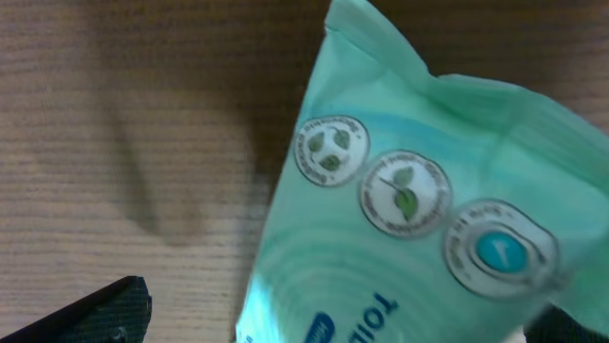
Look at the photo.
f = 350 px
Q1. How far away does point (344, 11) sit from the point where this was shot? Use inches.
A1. 2.8

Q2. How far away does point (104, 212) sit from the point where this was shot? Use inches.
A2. 4.2

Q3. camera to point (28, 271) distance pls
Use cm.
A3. 12.0

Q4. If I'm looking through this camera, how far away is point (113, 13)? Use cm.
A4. 8.4

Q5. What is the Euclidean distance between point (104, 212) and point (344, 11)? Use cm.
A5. 9.1

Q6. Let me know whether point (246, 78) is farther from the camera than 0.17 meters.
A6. Nope.

